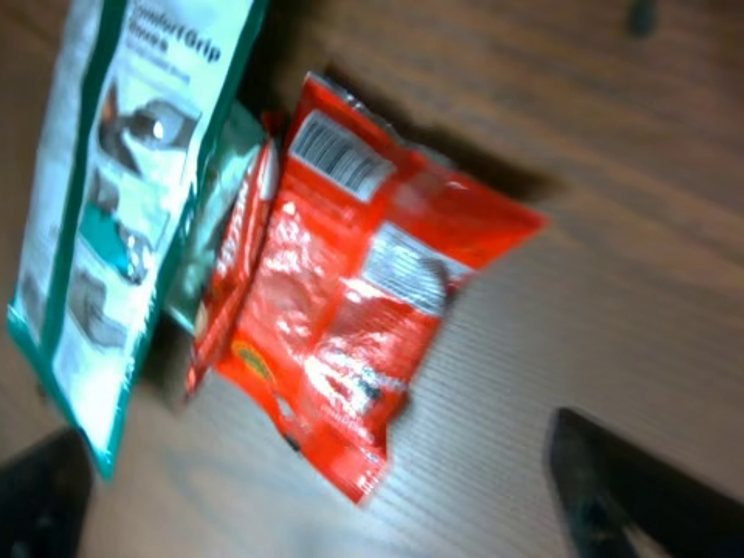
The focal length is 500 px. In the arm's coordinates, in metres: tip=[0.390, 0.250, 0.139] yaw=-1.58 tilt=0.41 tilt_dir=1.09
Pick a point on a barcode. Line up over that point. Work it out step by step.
Barcode: pixel (330, 149)
Going straight down, the gripper lands at: (414, 300)
Offset right in the image ≈ -0.037 m
Offset up in the image ≈ 0.057 m
Image right, in the arm's axes = (cos(yaw), sin(yaw)) = (cos(-1.58), sin(-1.58)) = (-0.009, -1.000)
Image up, in the arm's axes = (-sin(yaw), cos(yaw)) = (1.000, -0.009)
Move = offset right × image right + offset up × image up = -0.037 × (-0.009, -1.000) + 0.057 × (1.000, -0.009) = (0.057, 0.036) m
New position = tip + move = (0.390, 0.250) + (0.057, 0.036) = (0.447, 0.286) m
Distance to move = √(0.057² + 0.036²) = 0.067 m
Already lined up (within 0.02 m)? 0.067 ≥ 0.02, so no
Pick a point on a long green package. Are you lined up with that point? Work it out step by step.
Long green package: pixel (154, 53)
Going straight down, the gripper lands at: (414, 300)
Offset right in the image ≈ -0.102 m
Offset up in the image ≈ 0.093 m
Image right, in the arm's axes = (cos(yaw), sin(yaw)) = (cos(-1.58), sin(-1.58)) = (-0.009, -1.000)
Image up, in the arm's axes = (-sin(yaw), cos(yaw)) = (1.000, -0.009)
Move = offset right × image right + offset up × image up = -0.102 × (-0.009, -1.000) + 0.093 × (1.000, -0.009) = (0.094, 0.101) m
New position = tip + move = (0.390, 0.250) + (0.094, 0.101) = (0.484, 0.351) m
Distance to move = √(0.094² + 0.101²) = 0.138 m
Lined up (within 0.02 m)? 0.138 ≥ 0.02, so no
